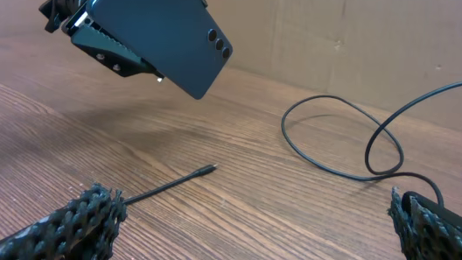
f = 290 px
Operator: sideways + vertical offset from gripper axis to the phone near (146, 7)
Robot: Adjust 93 millimetres to the left and 46 millimetres up.
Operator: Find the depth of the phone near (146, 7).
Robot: About 226 millimetres.
